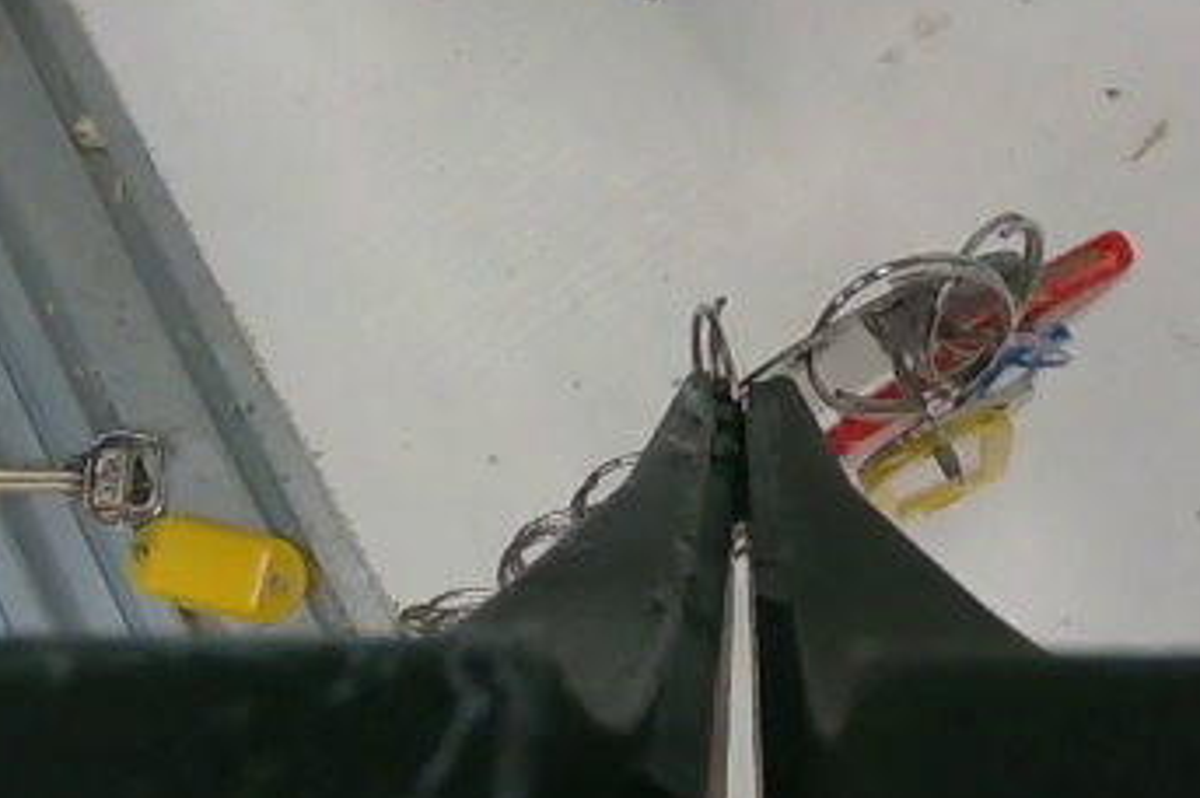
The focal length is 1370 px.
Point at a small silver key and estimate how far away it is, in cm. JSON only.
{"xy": [117, 477], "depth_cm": 36.0}
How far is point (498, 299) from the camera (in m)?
0.364
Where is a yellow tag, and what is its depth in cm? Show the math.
Location: (187, 561)
Endpoints: (135, 550), (305, 589)
Span in the image = sqrt((305 - 135)**2 + (589 - 550)**2) = 174 px
Real span ~ 4.7 cm
Distance from the camera = focal length * real span / span in the image = 1370 * 4.7 / 174 = 37.0 cm
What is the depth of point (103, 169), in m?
0.387
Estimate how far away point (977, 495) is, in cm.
34.2
